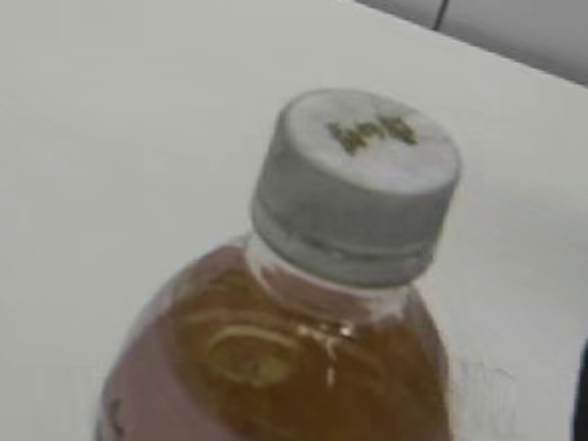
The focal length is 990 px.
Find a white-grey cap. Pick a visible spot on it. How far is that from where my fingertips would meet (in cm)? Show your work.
Where the fingertips would meet: pixel (247, 402), depth ~ 12.0 cm
White-grey cap: pixel (357, 182), depth ~ 14.3 cm
Ahead = object depth - fingertip depth = 14.3 - 12.0 = 2.3 cm
Right of the fingertips ~ 1.6 cm
Down from the fingertips ~ -2.5 cm
Straight-line distance = sqrt(ahead**2 + right**2 + down**2) = sqrt(2.3**2 + 1.6**2 + (-2.5)**2) = 3.8 cm
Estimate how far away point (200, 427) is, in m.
0.155
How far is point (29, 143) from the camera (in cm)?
50.5
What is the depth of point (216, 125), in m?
0.559
